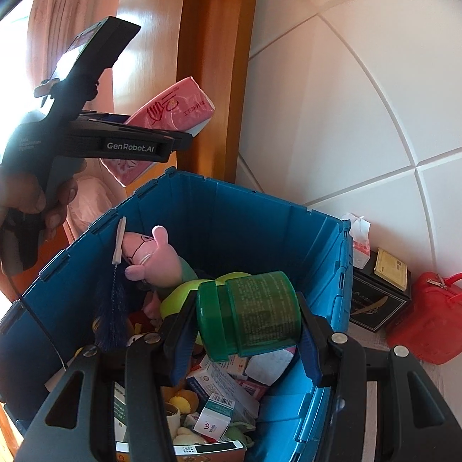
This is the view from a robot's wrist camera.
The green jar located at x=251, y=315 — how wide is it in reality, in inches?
2
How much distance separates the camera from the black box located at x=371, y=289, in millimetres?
450
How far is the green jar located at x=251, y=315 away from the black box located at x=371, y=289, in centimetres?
47
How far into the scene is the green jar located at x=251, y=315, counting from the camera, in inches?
4
